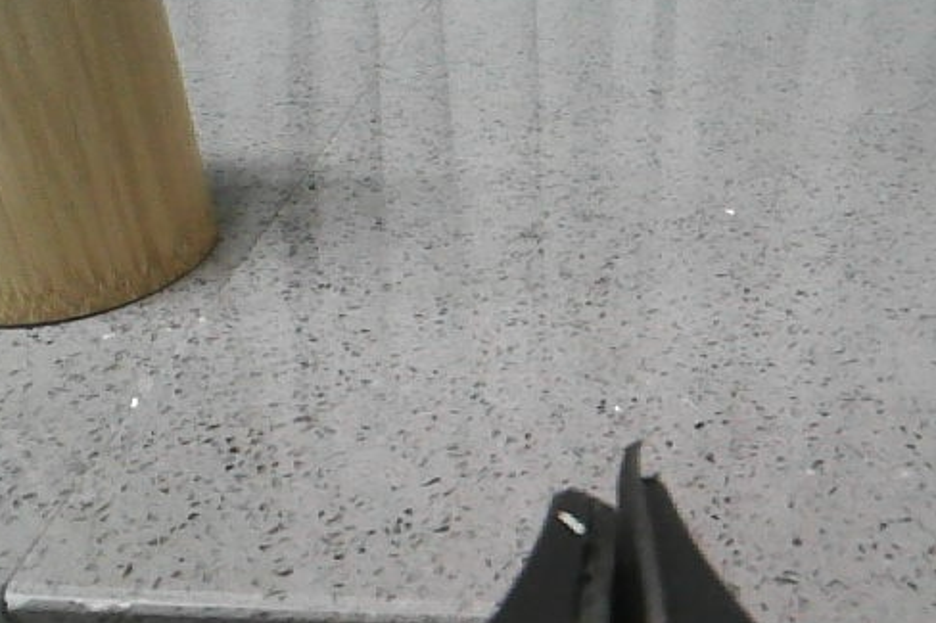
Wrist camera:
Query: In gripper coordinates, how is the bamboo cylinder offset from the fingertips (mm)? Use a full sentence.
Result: In gripper coordinates, the offset from the fingertips to the bamboo cylinder is 132 mm to the left, 7 mm up and 140 mm forward.
